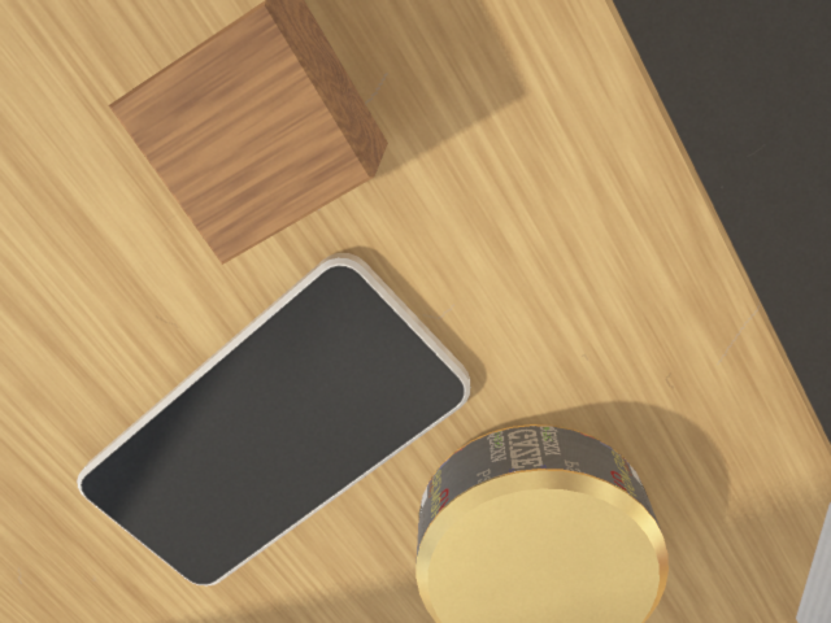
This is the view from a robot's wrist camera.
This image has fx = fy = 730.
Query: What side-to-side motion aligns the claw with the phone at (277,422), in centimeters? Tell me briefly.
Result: Roughly 4.2 cm left for the phone at (277,422).
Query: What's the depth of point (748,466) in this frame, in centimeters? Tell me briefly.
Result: Around 26.5 cm.
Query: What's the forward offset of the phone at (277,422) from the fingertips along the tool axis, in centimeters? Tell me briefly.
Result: That'd be 15.4 cm.
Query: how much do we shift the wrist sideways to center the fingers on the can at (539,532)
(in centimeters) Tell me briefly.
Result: Around 4.7 cm right.
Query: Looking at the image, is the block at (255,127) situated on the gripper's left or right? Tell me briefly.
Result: Left, that's it.
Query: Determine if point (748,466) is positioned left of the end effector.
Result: Nope
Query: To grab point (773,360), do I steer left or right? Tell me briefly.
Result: It's right for point (773,360).
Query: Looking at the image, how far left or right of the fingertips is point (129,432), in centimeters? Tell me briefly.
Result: Around 9.6 cm left.
